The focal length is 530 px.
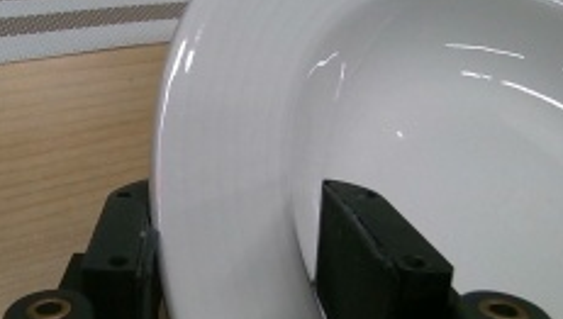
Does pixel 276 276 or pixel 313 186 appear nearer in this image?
pixel 276 276

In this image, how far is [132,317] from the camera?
2.75 inches

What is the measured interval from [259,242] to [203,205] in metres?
0.012

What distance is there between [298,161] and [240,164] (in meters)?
0.020

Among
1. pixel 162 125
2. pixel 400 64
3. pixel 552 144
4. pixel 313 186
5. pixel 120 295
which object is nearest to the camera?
pixel 120 295

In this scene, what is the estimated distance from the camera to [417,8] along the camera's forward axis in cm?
15.6

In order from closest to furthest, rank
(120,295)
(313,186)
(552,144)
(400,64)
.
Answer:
(120,295)
(313,186)
(400,64)
(552,144)

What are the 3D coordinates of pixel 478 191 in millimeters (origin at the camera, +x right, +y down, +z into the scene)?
(55, 9, 161)

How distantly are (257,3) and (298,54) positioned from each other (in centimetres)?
1.4

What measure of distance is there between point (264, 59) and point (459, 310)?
60mm

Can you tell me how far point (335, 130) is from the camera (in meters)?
0.136

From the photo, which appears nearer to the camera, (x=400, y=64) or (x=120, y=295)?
(x=120, y=295)

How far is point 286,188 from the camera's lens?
0.319 feet

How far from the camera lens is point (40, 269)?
0.140m

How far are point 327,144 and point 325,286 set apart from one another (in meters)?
0.048

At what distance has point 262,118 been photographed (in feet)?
0.329

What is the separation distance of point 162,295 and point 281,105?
0.143 feet

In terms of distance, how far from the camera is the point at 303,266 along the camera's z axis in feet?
0.306

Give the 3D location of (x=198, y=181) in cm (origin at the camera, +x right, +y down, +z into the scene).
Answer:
(-1.4, 0.4, 8.9)

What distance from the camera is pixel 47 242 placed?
14.6 cm

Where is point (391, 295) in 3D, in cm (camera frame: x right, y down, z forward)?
(1.4, 1.8, 7.2)

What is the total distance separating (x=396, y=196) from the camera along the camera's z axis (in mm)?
147

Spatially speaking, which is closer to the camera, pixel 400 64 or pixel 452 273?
pixel 452 273
